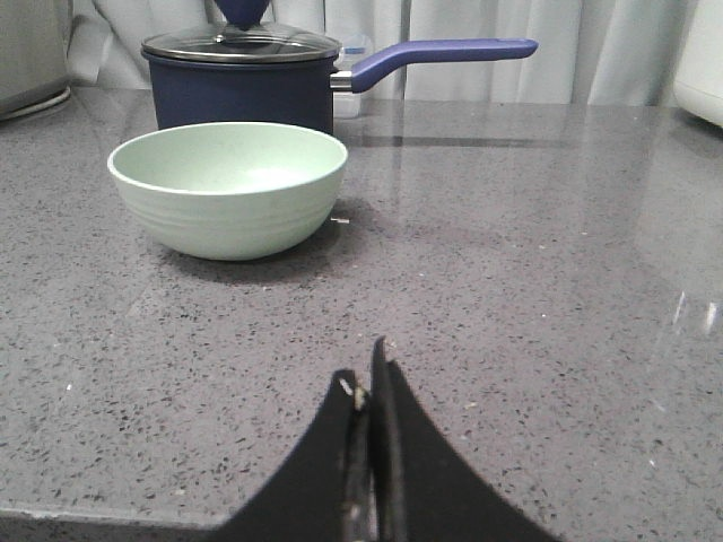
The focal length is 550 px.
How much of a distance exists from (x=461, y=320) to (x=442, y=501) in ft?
0.70

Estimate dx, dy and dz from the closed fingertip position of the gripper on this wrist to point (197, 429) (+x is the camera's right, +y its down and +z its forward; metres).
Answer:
(-0.063, 0.033, 0.094)

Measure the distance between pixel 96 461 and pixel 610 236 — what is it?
0.32m

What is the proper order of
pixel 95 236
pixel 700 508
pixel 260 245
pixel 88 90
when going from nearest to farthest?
pixel 700 508
pixel 260 245
pixel 95 236
pixel 88 90

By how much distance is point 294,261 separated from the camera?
1.089ft

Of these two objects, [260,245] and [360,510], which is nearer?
[360,510]

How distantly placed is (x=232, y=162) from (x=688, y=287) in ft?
0.96

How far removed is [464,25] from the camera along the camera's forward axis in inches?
26.93

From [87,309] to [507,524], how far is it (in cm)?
26.5

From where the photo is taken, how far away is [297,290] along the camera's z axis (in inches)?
11.87

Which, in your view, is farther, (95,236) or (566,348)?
(95,236)

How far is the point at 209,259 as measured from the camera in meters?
0.31

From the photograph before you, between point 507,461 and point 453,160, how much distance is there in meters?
0.35

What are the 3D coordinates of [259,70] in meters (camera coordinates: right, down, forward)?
(-0.075, -0.143, 0.427)

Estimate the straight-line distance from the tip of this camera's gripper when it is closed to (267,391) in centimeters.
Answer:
12.2

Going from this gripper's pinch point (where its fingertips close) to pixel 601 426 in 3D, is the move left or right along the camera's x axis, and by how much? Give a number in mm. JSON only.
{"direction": "right", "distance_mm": 91}

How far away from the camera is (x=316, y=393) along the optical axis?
229mm

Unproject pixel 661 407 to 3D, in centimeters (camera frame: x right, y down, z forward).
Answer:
(12.3, 6.0, 22.7)

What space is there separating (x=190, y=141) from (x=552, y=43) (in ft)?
1.68

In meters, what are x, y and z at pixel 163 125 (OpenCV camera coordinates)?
(-0.167, -0.114, 0.481)

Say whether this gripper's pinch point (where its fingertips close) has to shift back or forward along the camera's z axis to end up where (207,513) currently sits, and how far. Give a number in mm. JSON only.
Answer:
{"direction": "forward", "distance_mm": 62}

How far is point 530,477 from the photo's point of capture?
7.65 inches

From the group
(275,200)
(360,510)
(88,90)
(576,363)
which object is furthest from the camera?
(88,90)

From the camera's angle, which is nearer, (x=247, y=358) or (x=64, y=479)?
(x=64, y=479)

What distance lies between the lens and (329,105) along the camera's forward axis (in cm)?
49.7

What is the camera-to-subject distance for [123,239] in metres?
0.35

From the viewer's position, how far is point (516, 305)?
0.959 ft
